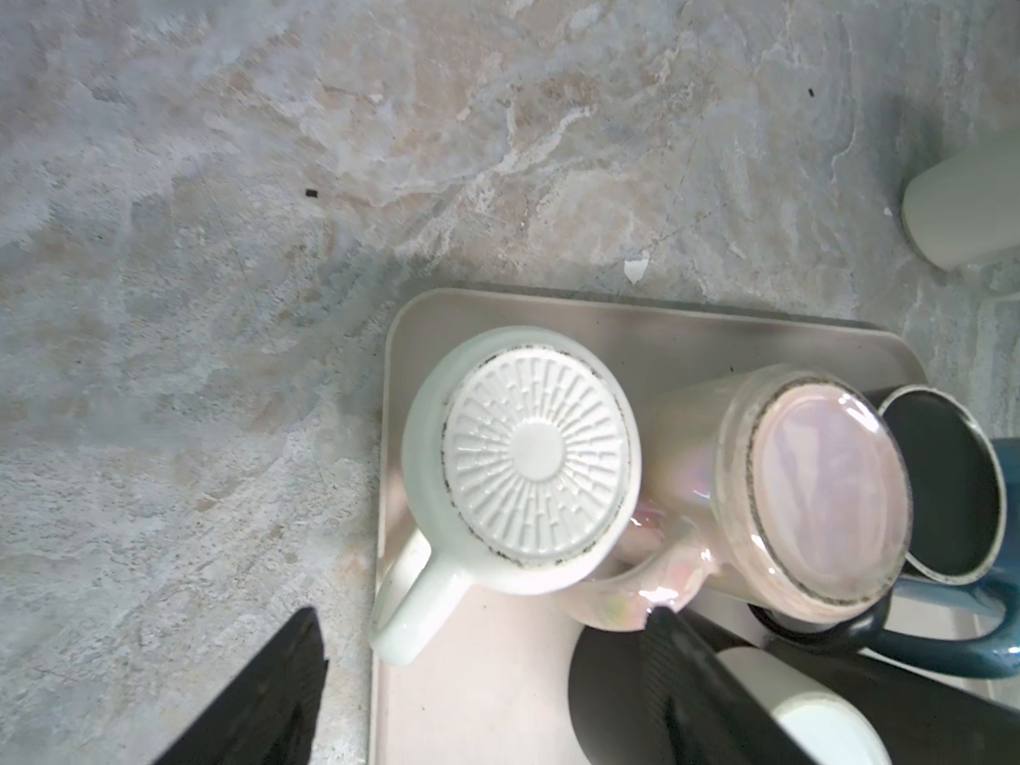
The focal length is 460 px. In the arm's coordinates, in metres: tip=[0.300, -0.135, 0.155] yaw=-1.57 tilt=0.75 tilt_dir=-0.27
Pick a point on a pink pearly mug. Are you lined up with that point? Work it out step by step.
Pink pearly mug: at (822, 483)
Spot straight below the gripper: (435, 569)
Offset right in the image ≈ 0.137 m
Offset up in the image ≈ 0.026 m
Image right, in the arm's axes = (cos(yaw), sin(yaw)) = (cos(-1.57), sin(-1.57)) = (0.001, -1.000)
Image up, in the arm's axes = (-sin(yaw), cos(yaw)) = (1.000, 0.001)
Move = offset right * image right + offset up * image up = 0.137 * (0.001, -1.000) + 0.026 * (1.000, 0.001) = (0.026, -0.137) m
Goal = tip + move = (0.300, -0.135) + (0.026, -0.137) = (0.326, -0.272) m
Distance to move = sqrt(0.026^2 + (-0.137)^2) = 0.139 m
Lined up (within 0.02 m)? 0.139 >= 0.02, so no
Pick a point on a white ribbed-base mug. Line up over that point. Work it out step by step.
White ribbed-base mug: at (534, 453)
Spot straight below the gripper: (435, 569)
Offset right in the image ≈ 0.034 m
Offset up in the image ≈ 0.036 m
Image right, in the arm's axes = (cos(yaw), sin(yaw)) = (cos(-1.57), sin(-1.57)) = (0.001, -1.000)
Image up, in the arm's axes = (-sin(yaw), cos(yaw)) = (1.000, 0.001)
Move = offset right * image right + offset up * image up = 0.034 * (0.001, -1.000) + 0.036 * (1.000, 0.001) = (0.036, -0.034) m
Goal = tip + move = (0.300, -0.135) + (0.036, -0.034) = (0.336, -0.169) m
Distance to move = sqrt(0.036^2 + (-0.034)^2) = 0.050 m
Lined up before the move (within 0.02 m)? 0.050 >= 0.02, so no
